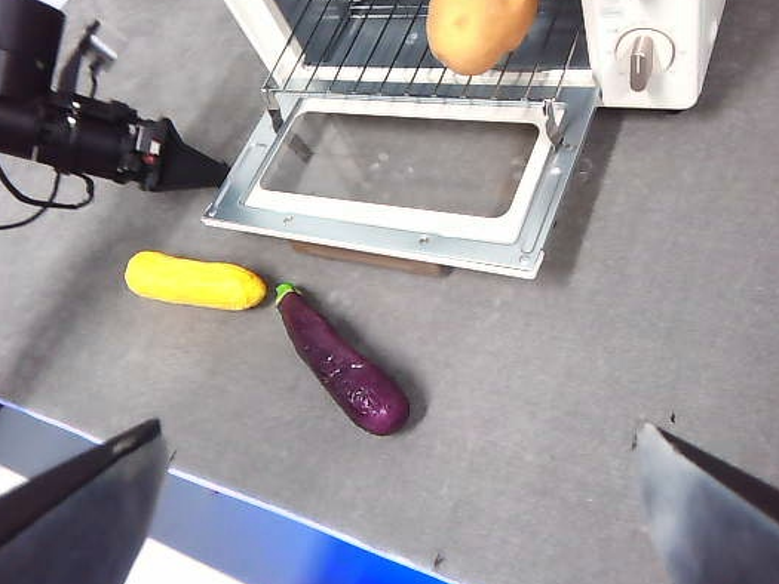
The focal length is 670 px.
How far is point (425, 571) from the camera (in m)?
0.40
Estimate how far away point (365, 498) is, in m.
0.43
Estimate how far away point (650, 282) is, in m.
0.44
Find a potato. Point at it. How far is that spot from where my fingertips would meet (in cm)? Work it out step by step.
Where the fingertips would meet: at (401, 436), depth ≈ 13.4 cm
Potato: at (484, 5), depth ≈ 42.9 cm
Ahead = object depth - fingertip depth = 42.9 - 13.4 = 29.5 cm
Right of the fingertips ≈ 5.3 cm
Down from the fingertips ≈ -22.0 cm
Distance = sqrt(ahead^2 + right^2 + down^2) = sqrt(29.5^2 + 5.3^2 + (-22.0)^2) = 37.2 cm
